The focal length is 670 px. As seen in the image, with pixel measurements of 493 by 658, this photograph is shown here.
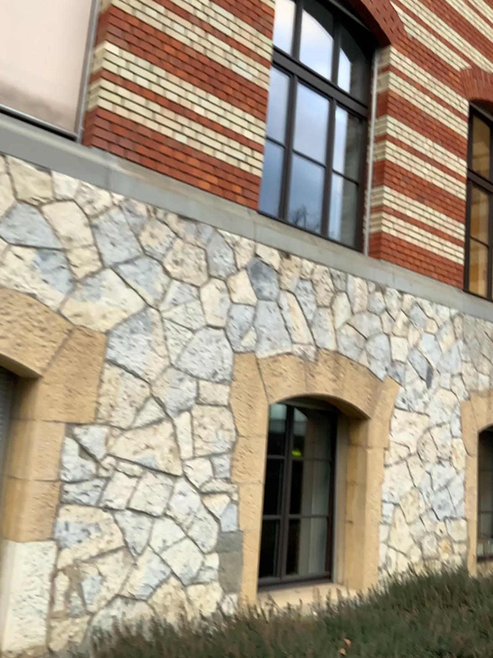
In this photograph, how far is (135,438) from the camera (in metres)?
4.58

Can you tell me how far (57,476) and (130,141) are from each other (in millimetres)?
2354

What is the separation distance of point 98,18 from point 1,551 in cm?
361

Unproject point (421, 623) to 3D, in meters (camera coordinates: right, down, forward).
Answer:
(1.01, 1.69, 3.89)

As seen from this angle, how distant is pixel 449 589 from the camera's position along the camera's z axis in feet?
15.0

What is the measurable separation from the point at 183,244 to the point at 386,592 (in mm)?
2753

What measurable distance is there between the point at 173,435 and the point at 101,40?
9.37 ft

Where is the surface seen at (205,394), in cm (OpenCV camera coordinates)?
(-30, 48, 493)

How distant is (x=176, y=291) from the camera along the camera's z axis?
486cm

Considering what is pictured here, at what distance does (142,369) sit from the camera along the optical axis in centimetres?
463

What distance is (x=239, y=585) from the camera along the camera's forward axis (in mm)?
4961

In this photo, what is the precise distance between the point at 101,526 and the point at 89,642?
1149mm

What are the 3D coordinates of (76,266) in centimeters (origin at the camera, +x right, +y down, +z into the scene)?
(-110, -40, 434)

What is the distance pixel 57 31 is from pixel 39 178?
3.99ft

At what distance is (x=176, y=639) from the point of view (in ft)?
10.8

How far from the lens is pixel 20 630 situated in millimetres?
3947

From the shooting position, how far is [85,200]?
438cm

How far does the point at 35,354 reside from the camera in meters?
4.12
